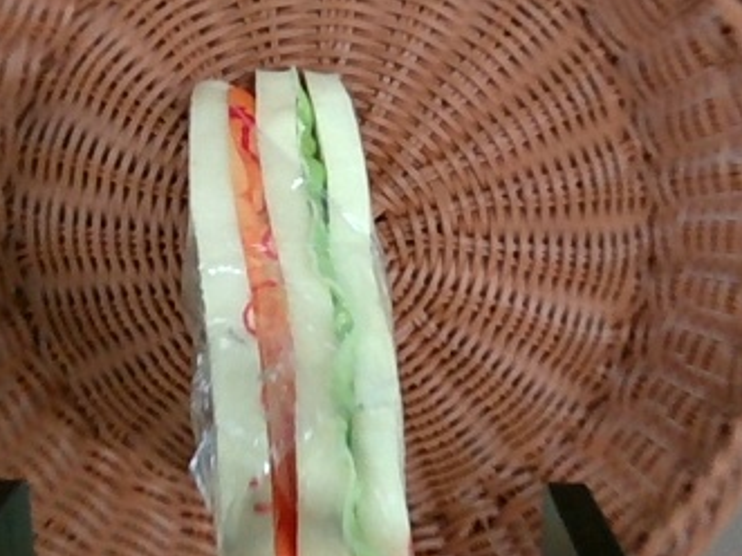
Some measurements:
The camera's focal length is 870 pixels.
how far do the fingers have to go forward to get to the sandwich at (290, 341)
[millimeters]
58 mm
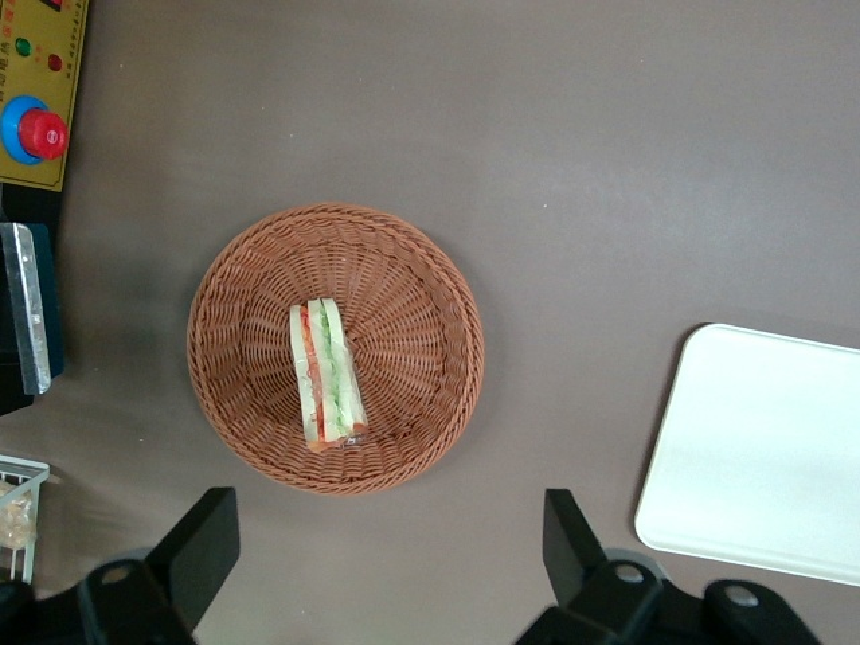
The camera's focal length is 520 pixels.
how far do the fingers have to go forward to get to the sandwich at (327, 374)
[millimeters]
313 mm
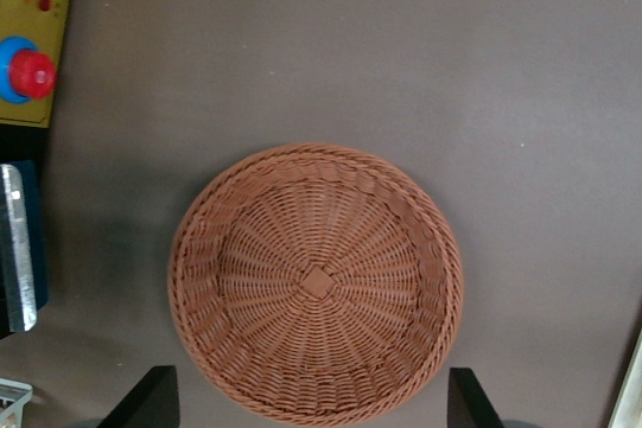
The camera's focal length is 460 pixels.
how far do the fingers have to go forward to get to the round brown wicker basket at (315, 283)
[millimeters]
322 mm
